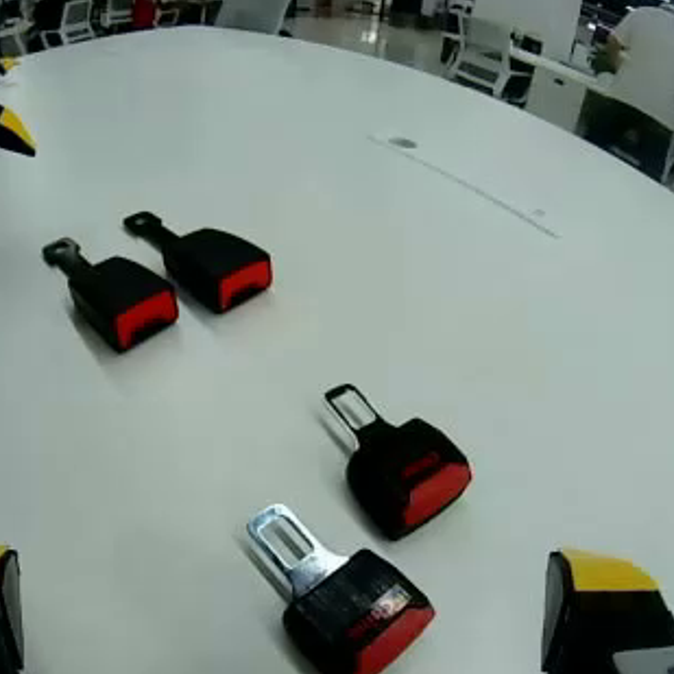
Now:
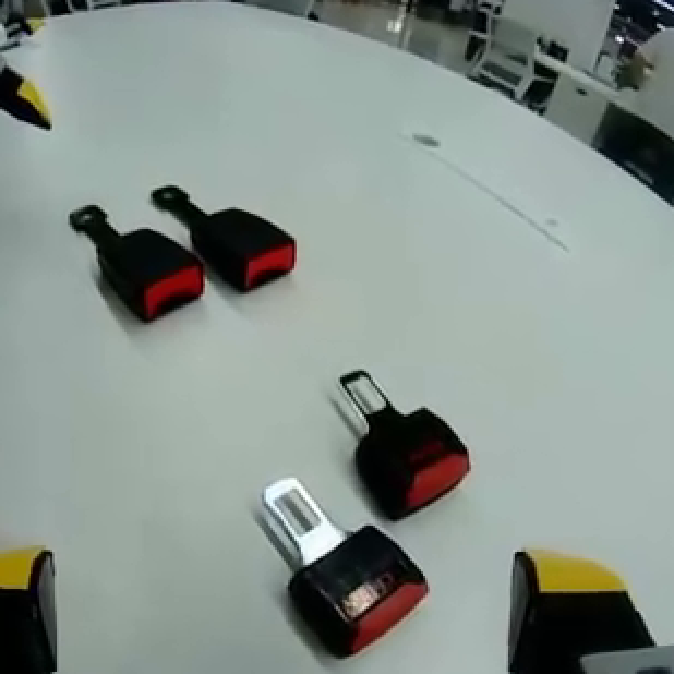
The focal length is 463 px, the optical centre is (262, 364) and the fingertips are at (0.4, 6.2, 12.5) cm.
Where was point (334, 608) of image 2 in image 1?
[333, 640]
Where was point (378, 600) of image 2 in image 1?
[380, 629]
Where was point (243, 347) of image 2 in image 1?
[221, 370]
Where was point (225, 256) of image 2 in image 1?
[200, 277]
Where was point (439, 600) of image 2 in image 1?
[448, 622]
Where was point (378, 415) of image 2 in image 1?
[368, 429]
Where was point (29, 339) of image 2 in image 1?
[4, 377]
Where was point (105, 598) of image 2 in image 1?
[90, 634]
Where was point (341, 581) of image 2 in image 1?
[338, 611]
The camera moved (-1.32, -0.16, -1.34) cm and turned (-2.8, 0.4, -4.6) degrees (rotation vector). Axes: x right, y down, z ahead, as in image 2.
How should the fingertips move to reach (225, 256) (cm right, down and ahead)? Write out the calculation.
Same point in image 1: (200, 277)
Lens distortion: small
Corrected for the turn = (200, 277) rotated by (2.8, -0.4, 4.6) degrees = (204, 248)
Disparity in x = 204 - 225 = -21 px
Pixels from centre = 204 - 262 = -58 px
Depth = (focal length * move right - pixels from centre * move ahead) / disparity = (463 * (-1.32) - (-58) * (-1.34)) / (-21) = (-611.16 - 77.72) / (-21) = -688.88 / (-21) = 32.8 cm
Right of the camera ≈ -2.7 cm
Down from the camera ≈ -7.9 cm
From the fingertips = (right, down, depth) - fingertips = (-2.7, -7.9, 32.8) - (0.4, 6.2, 12.5) = (-3.1, -14.1, 20.3) cm
If I closed now, would that point be between the fingertips? no
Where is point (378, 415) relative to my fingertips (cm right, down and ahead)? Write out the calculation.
Same point in image 1: (368, 429)
Lens distortion: small
Corrected for the turn = (368, 429) rotated by (2.8, -0.4, 4.6) degrees = (359, 414)
Disparity in x = 359 - 378 = -19 px
Pixels from centre = 359 - 262 = 97 px
Depth = (focal length * move right - pixels from centre * move ahead) / disparity = (463 * (-1.32) - 97 * (-1.34)) / (-19) = (-611.16 - (-129.98)) / (-19) = -481.18 / (-19) = 25.3 cm
Right of the camera ≈ 6.5 cm
Down from the camera ≈ 2.9 cm
From the fingertips = (right, down, depth) - fingertips = (6.5, 2.9, 25.3) - (0.4, 6.2, 12.5) = (6.1, -3.3, 12.8) cm
If I closed now, would that point be between the fingertips? no
